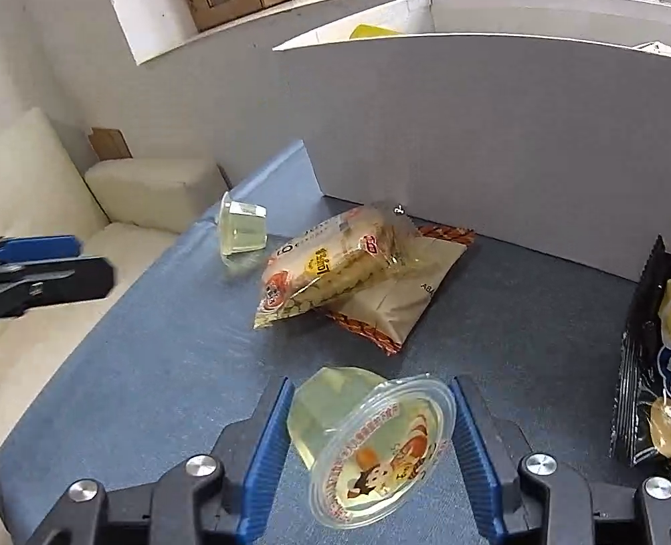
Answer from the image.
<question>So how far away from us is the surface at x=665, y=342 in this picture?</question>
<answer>Around 13 centimetres.</answer>
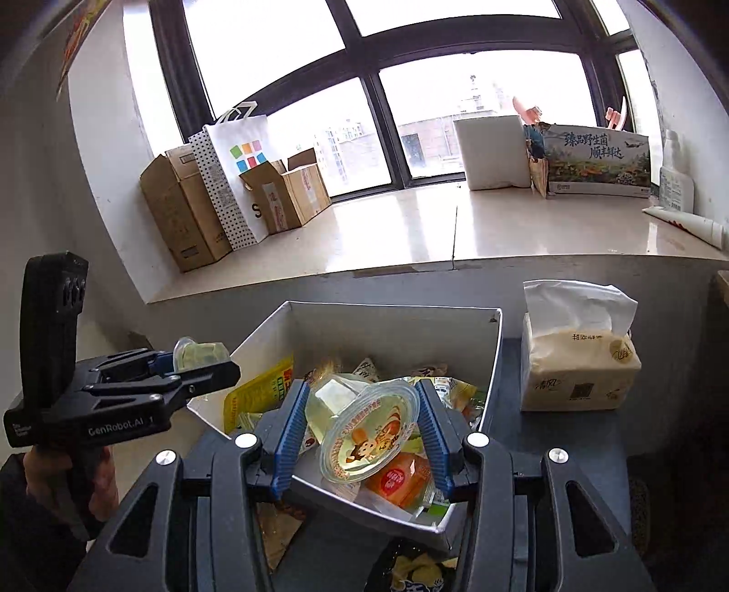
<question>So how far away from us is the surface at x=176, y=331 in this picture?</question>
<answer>Around 74 centimetres.</answer>
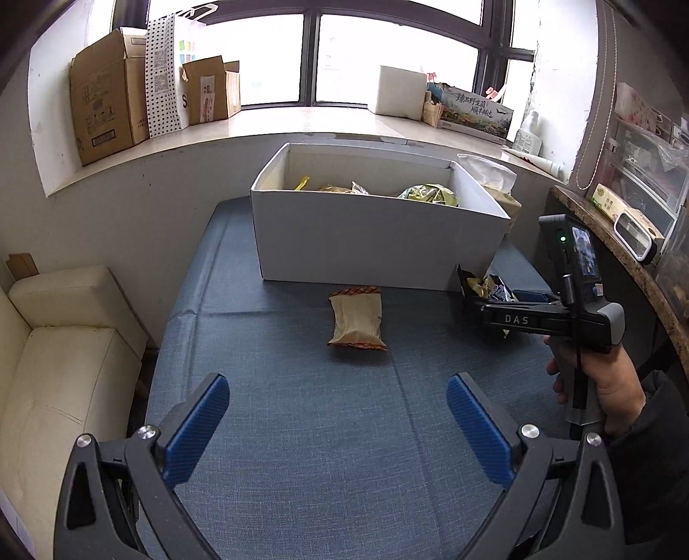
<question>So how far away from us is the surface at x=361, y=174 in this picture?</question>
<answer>Around 41 centimetres.</answer>
